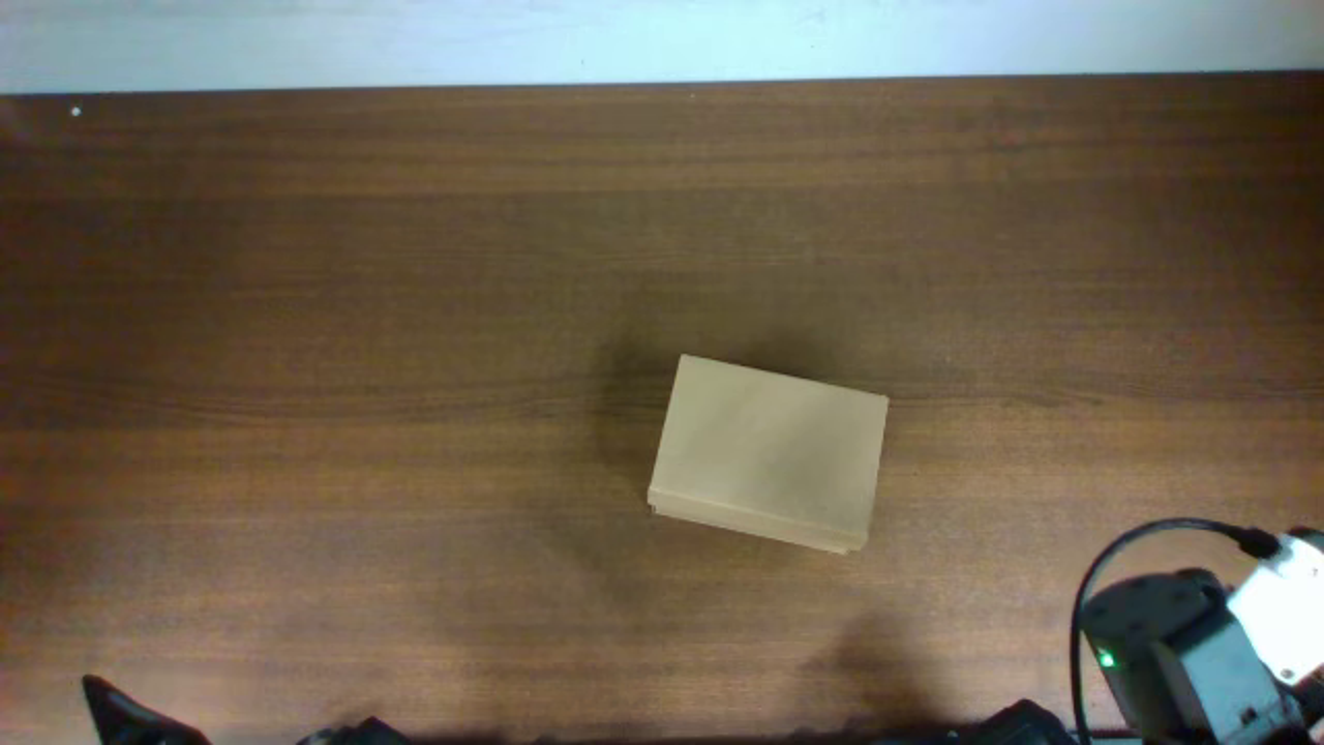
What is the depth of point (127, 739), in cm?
54.0
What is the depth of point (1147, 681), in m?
0.439
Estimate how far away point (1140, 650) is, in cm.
43.6
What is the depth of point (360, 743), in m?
0.689
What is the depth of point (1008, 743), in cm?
69.4
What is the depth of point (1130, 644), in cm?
43.7
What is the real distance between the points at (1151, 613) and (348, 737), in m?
0.556
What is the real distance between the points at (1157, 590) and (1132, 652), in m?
0.038
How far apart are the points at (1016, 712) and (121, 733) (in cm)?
60.6
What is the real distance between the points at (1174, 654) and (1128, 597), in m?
0.051
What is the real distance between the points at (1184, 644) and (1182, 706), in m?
0.038
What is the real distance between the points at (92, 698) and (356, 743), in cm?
18.4
